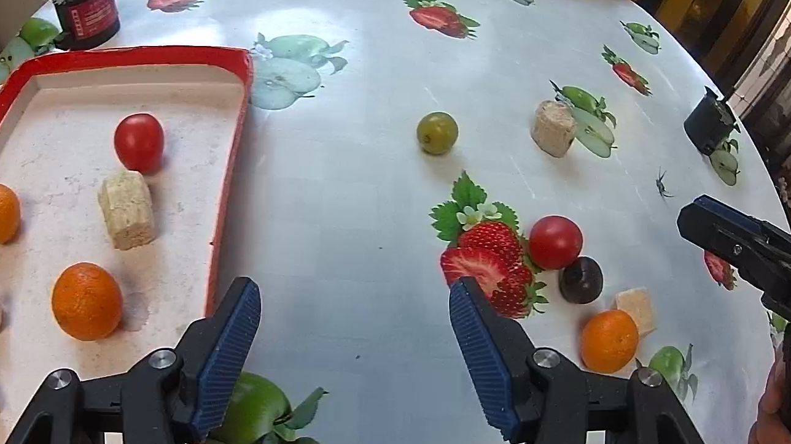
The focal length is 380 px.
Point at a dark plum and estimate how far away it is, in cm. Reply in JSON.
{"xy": [580, 279], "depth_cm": 17.9}
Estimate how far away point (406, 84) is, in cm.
27.7
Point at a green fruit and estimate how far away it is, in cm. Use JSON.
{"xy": [436, 132], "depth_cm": 22.3}
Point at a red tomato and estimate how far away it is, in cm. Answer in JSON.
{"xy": [138, 143], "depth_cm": 18.3}
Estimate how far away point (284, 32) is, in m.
0.297
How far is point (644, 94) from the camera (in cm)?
35.4
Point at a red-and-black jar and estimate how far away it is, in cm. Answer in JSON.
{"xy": [86, 8], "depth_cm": 23.5}
